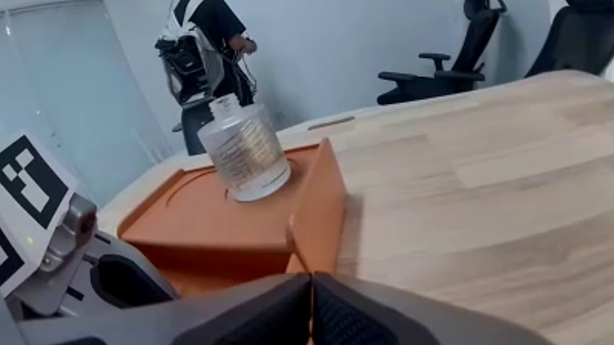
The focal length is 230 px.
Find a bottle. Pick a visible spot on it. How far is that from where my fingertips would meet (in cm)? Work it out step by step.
Where the fingertips would meet: pixel (296, 267), depth ≈ 10.7 cm
Bottle: pixel (240, 141), depth ≈ 19.1 cm
Forward = object depth - fingertip depth = 19.1 - 10.7 = 8.4 cm
Right of the fingertips ≈ -5.2 cm
Down from the fingertips ≈ -6.7 cm
Distance = sqrt(forward^2 + right^2 + down^2) = sqrt(8.4^2 + (-5.2)^2 + (-6.7)^2) = 11.9 cm
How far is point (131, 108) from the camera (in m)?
2.058
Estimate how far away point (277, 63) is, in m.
1.940
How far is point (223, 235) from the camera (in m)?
0.178
